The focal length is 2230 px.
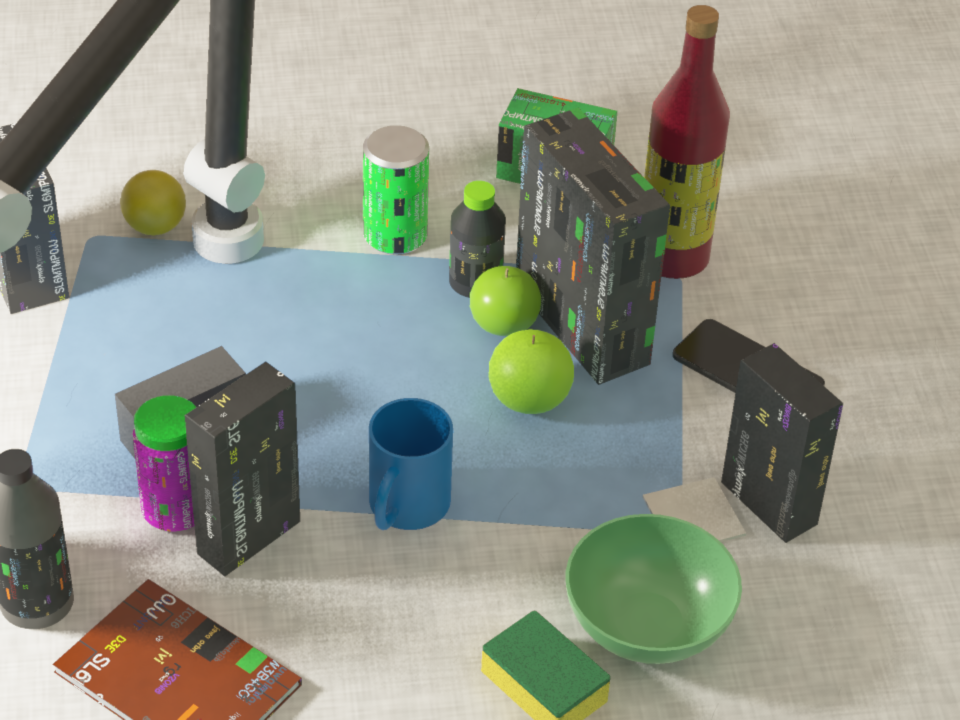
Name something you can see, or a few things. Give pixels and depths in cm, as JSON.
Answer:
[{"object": "bowl", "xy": [653, 587], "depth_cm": 197.4}, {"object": "book", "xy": [173, 664], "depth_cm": 188.9}]

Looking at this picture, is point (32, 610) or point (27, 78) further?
point (27, 78)

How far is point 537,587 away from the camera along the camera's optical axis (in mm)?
1976

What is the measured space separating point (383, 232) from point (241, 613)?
1.579ft

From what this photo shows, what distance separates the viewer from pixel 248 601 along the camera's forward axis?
6.411 feet

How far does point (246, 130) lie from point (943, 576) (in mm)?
788

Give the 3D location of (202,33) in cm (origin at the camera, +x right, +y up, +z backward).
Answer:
(-31.5, 37.1, -253.4)

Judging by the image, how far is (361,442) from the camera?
209.3 cm

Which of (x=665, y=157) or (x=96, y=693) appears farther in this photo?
(x=665, y=157)

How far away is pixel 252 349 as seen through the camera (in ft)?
7.138

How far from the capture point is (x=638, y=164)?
7.857 ft

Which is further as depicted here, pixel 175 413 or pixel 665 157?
pixel 665 157

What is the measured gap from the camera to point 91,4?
2567 mm

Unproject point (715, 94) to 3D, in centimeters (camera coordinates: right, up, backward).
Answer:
(22.5, 25.3, -213.1)

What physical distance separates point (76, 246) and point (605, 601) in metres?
0.691

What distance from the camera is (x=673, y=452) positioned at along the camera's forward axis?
2.097 m

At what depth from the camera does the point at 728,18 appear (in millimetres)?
2587

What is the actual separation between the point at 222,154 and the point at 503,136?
12.38 inches
